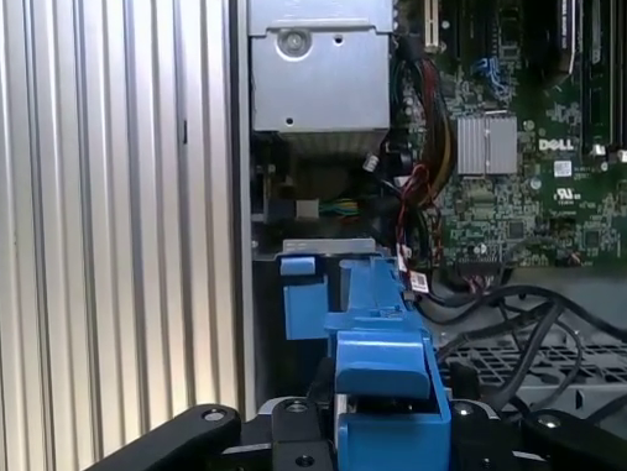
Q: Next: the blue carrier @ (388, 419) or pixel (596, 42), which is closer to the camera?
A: the blue carrier @ (388, 419)
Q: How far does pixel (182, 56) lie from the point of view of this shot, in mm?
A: 383 mm
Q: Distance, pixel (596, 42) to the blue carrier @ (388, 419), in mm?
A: 346 mm
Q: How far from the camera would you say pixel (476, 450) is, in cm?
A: 9.5 cm
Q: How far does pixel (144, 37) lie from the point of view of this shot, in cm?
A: 38.2 cm
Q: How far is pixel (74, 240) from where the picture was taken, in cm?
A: 38.8 cm
